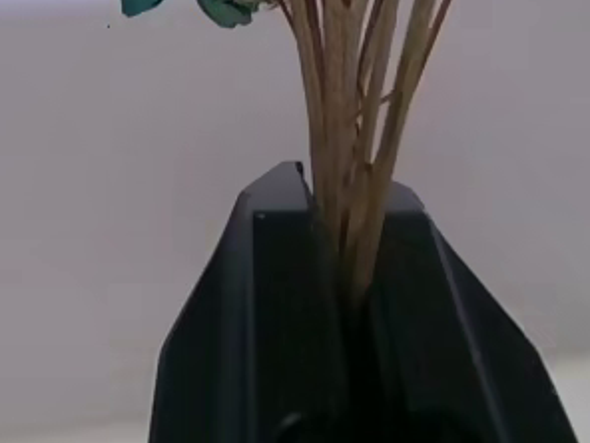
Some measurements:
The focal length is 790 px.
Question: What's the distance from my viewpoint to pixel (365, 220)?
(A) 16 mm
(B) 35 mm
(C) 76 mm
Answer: C

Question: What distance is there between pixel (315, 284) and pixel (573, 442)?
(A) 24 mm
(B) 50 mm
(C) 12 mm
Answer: A

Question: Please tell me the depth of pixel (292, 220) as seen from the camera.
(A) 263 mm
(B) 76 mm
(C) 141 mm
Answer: B

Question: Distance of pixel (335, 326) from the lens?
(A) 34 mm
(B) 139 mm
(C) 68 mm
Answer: C

